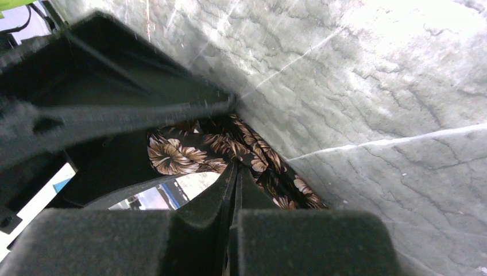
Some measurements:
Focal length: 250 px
### What is the distance that the fingertips are from the fabric at (x=186, y=152) (millimeters)? Digits only.
32

